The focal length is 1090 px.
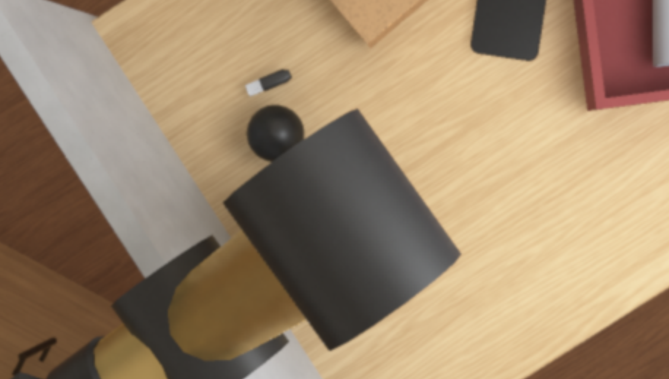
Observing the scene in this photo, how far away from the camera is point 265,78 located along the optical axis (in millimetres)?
1097

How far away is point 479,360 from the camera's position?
1.10 meters

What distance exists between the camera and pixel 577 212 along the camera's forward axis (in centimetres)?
108.2

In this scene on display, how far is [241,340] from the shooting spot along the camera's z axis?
2.243ft

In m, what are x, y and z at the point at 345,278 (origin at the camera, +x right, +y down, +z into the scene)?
(0.006, 0.043, 0.535)

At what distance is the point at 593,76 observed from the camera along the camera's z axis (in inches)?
39.39

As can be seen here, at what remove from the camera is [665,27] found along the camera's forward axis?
996 millimetres

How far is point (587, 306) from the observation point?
42.72 inches

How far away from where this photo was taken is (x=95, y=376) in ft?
2.55

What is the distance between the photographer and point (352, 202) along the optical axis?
536 mm
